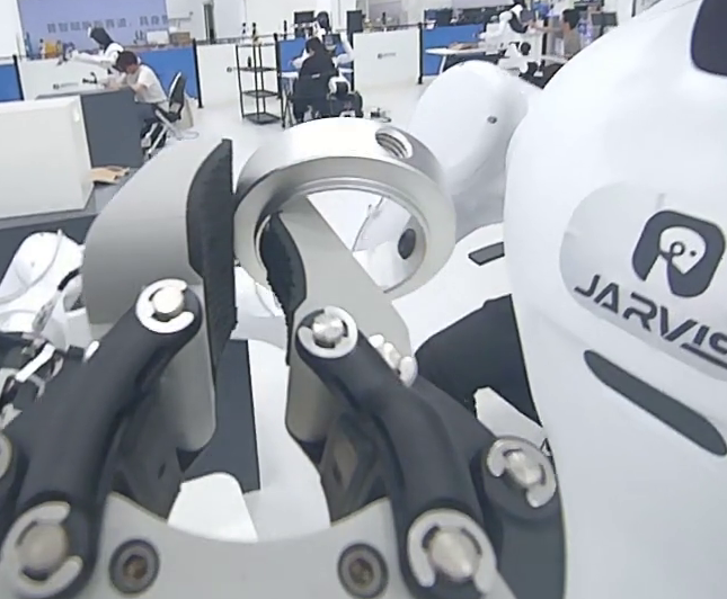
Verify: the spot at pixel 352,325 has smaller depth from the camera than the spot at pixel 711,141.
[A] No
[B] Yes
B
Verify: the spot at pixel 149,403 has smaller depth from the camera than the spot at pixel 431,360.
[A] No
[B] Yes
B
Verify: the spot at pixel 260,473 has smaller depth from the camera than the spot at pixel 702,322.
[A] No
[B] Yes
A
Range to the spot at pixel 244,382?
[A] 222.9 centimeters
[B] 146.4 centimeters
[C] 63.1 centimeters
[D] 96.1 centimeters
B
